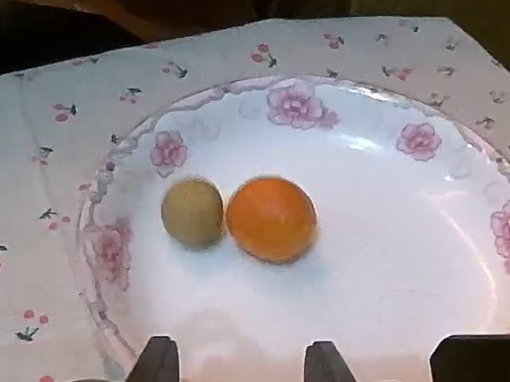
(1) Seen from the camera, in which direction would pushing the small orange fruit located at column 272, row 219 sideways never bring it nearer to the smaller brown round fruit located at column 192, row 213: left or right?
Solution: Right.
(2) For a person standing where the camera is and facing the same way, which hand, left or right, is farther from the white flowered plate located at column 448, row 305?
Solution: Left.
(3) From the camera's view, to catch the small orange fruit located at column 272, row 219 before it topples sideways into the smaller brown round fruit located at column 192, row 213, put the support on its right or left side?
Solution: Left.
